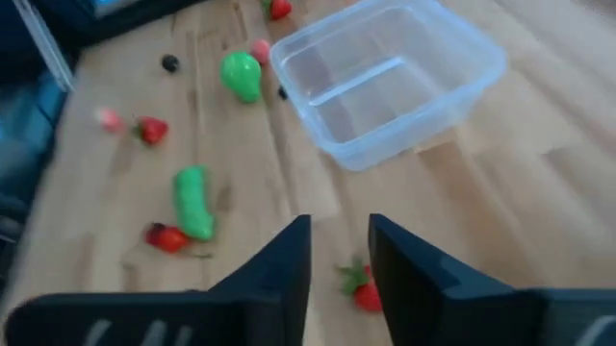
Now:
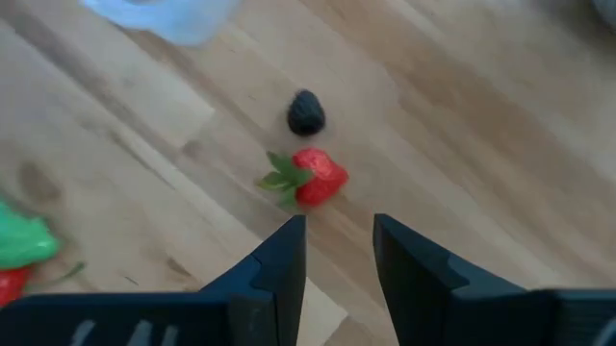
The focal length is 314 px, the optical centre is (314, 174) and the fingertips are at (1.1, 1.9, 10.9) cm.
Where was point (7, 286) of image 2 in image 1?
[175, 242]
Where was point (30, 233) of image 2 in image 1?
[205, 221]
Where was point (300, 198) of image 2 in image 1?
[357, 295]
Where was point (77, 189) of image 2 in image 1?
[239, 213]
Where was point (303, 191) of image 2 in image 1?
[360, 291]
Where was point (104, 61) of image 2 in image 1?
[297, 157]
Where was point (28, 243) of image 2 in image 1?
[200, 226]
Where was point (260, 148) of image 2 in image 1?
[349, 248]
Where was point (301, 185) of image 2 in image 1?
[361, 284]
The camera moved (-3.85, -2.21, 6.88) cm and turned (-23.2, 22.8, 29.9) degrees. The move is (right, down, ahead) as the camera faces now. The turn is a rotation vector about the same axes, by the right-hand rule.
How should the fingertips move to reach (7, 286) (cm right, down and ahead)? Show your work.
Same point in image 1: (175, 242)
Lens distortion: small
With the camera's turn undone = (175, 242) rotated by (23.2, -22.8, -29.9) degrees = (40, 229)
Shift in y = 229 − 286 = -57 px
Pixels from centre = 229 − 174 = 55 px
Depth = (focal length × move down − pixels from centre × move ahead) / shift = (314 × (-2.21) − 55 × 6.88) / (-57) = (-693.94 − 378.4) / (-57) = -1072.34 / (-57) = 18.8 cm
Right of the camera ≈ -18.6 cm
Down from the camera ≈ 6.8 cm
From the fingertips = (right, down, depth) − fingertips = (-18.6, 6.8, 18.8) − (1.1, 1.9, 10.9) = (-19.7, 4.9, 7.9) cm
Between the fingers? no
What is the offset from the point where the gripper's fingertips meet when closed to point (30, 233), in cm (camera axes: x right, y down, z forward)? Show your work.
Same point in image 1: (205, 221)
Lens distortion: small
With the camera's turn undone = (205, 221) rotated by (23.2, -22.8, -29.9) degrees = (57, 190)
Shift in y = 190 − 233 = -43 px
Pixels from centre = 190 − 174 = 16 px
Depth = (focal length × move down − pixels from centre × move ahead) / shift = (314 × (-2.21) − 16 × 6.88) / (-43) = (-693.94 − 110.08) / (-43) = -804.02 / (-43) = 18.7 cm
Right of the camera ≈ -17.1 cm
Down from the camera ≈ 3.5 cm
From the fingertips = (right, down, depth) − fingertips = (-17.1, 3.5, 18.7) − (1.1, 1.9, 10.9) = (-18.2, 1.6, 7.8) cm
Between the fingers? no
